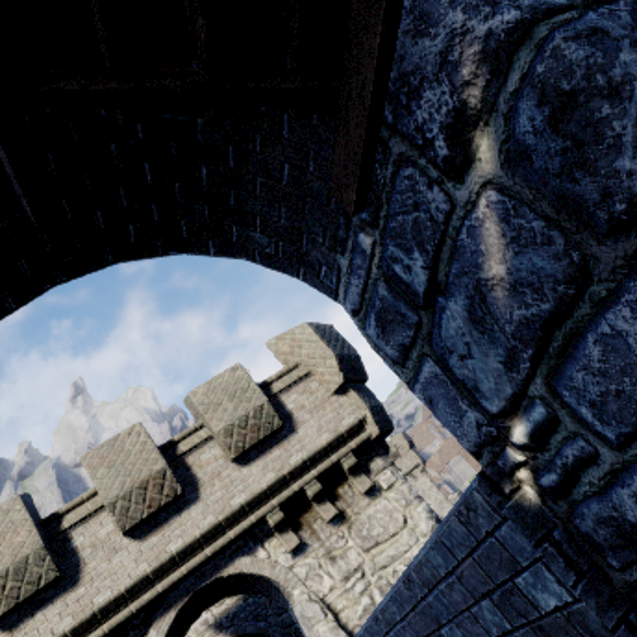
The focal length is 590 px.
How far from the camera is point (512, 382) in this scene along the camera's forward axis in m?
2.85

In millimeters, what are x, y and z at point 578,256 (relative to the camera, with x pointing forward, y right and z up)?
(2145, 963, 237)

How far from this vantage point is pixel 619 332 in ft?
7.12

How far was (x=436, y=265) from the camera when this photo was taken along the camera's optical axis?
288 centimetres

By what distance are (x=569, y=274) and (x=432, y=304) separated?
929 mm

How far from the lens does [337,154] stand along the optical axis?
2.79 m

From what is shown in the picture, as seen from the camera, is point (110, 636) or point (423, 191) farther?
point (110, 636)

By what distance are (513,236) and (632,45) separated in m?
0.78

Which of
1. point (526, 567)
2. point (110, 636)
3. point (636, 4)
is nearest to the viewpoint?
point (636, 4)

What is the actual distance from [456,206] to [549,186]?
0.51 meters

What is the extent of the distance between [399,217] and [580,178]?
1.08m

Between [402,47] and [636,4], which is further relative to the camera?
[636,4]

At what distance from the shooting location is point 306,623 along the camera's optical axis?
12.4m

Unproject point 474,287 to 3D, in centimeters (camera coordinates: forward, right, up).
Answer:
(272, 73, 15)

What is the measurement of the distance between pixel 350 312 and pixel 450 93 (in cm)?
187

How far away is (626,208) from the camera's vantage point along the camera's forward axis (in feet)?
6.19

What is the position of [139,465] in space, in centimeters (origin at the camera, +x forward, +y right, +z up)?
(1243, -361, -294)

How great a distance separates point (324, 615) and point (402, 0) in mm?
11894

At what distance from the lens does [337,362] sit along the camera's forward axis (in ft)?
46.3

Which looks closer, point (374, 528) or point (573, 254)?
point (573, 254)

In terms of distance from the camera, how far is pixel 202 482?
42.1ft

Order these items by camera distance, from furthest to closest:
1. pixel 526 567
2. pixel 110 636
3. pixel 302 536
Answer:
pixel 302 536, pixel 110 636, pixel 526 567

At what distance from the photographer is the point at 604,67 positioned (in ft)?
5.92
